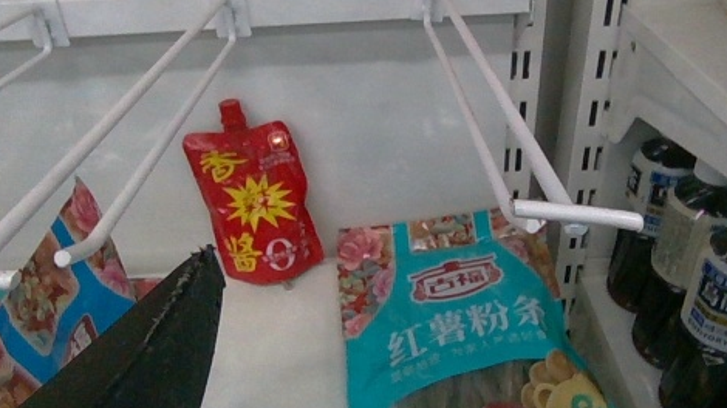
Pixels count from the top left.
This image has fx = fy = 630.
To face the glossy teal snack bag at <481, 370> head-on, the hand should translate 0.036 m to the right and 0.285 m down.
